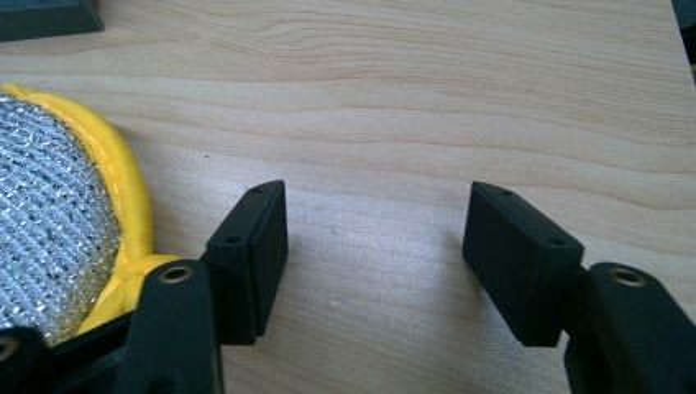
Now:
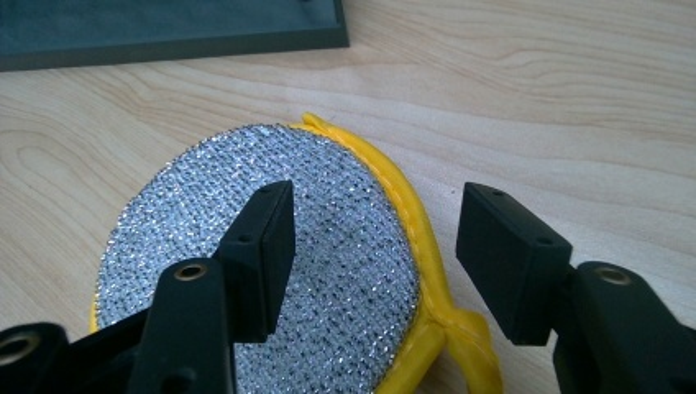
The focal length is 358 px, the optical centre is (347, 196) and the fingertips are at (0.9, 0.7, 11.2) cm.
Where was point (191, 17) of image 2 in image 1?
out of view
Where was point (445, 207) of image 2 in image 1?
[196, 172]
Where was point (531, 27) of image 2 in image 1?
[291, 2]
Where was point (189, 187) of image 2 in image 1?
out of view
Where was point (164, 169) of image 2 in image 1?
out of view
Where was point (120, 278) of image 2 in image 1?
out of view
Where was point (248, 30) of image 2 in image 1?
out of view
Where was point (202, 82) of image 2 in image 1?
out of view
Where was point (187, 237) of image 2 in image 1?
out of view
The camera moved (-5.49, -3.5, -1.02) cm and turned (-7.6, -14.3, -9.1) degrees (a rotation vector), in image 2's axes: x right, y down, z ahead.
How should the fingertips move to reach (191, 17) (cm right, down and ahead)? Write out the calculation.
In image 1: out of view, so can't triangulate
Estimated depth ~ 18.2 cm
Right of the camera = (x - centre x) * depth / focal length = (191 - 347) * 18.2 / 358 = -7.9 cm
Down from the camera = (y - centre y) * depth / focal length = (17 - 196) * 18.2 / 358 = -9.1 cm
Offset = (right, down, depth) - fingertips = (-7.9, -9.1, 18.2) - (0.9, 0.7, 11.2) = (-8.8, -9.8, 7.0) cm
Would the fingertips close on that exact spot? no
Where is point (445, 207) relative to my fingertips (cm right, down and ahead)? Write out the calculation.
In image 1: (196, 172)
Lens distortion: small
Without the rotation = (196, 172) rotated by (7.6, 14.3, 9.1) degrees = (300, 111)
Disparity in x = 300 - 445 = -145 px
Pixels from centre = 300 - 347 = -47 px
Depth = (focal length * move right - pixels from centre * move ahead) / disparity = (358 * (-5.49) - (-47) * (-1.02)) / (-145) = (-1965.42 - 47.94) / (-145) = -2013.36 / (-145) = 13.9 cm
Right of the camera = (x - centre x) * depth / focal length = (445 - 347) * 13.9 / 358 = 3.8 cm
Down from the camera = (y - centre y) * depth / focal length = (207 - 196) * 13.9 / 358 = 0.4 cm
Offset = (right, down, depth) - fingertips = (3.8, 0.4, 13.9) - (0.9, 0.7, 11.2) = (2.9, -0.3, 2.7) cm
Would the fingertips close on that exact spot? no
